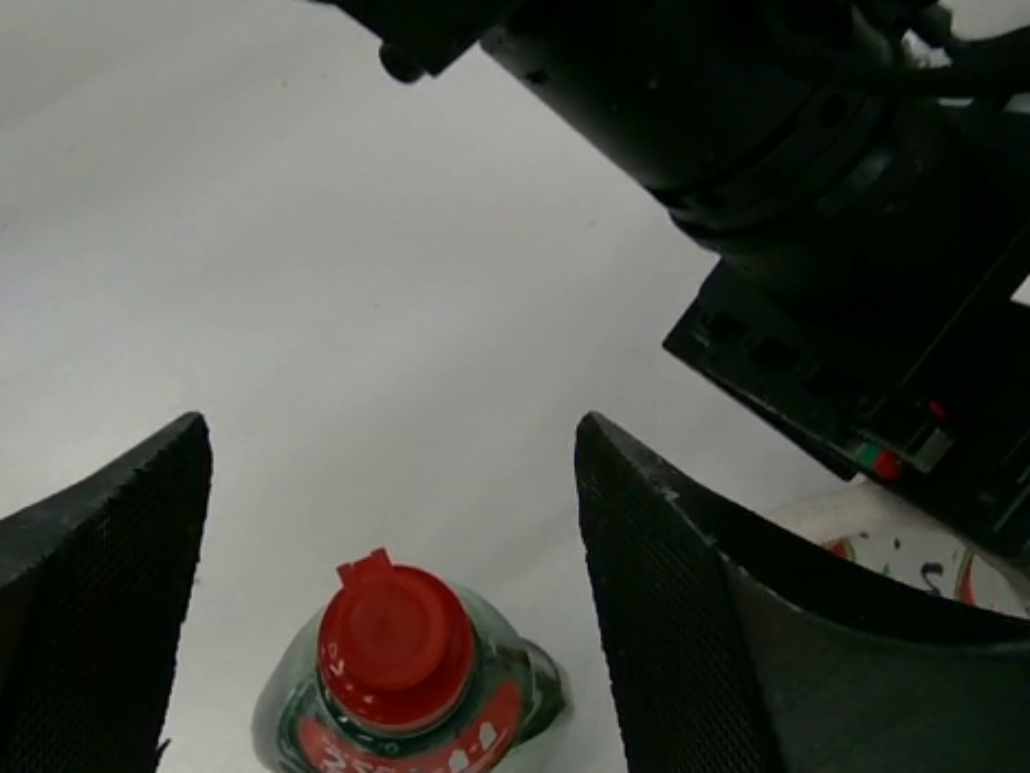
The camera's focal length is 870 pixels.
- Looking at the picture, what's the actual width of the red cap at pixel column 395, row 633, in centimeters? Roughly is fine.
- Approximately 3 centimetres
